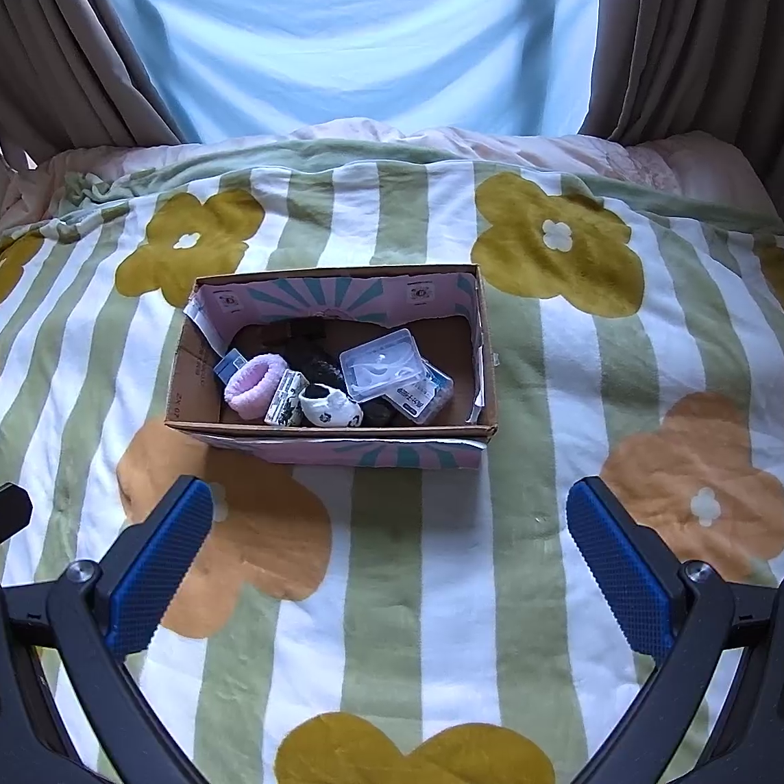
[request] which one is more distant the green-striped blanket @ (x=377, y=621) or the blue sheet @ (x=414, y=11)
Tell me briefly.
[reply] Probably the blue sheet.
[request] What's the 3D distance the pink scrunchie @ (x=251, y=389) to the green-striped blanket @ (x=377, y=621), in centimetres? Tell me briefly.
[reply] Looks like 24.4 centimetres.
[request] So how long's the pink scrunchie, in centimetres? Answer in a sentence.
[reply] It measures roughly 6.5 centimetres.
